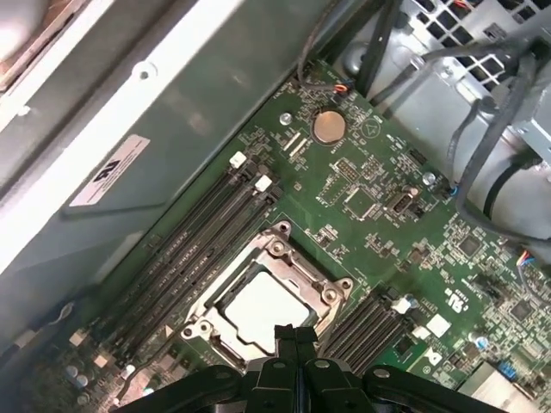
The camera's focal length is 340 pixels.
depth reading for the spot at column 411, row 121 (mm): 238
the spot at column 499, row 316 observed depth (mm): 234
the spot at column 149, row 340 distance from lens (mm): 229
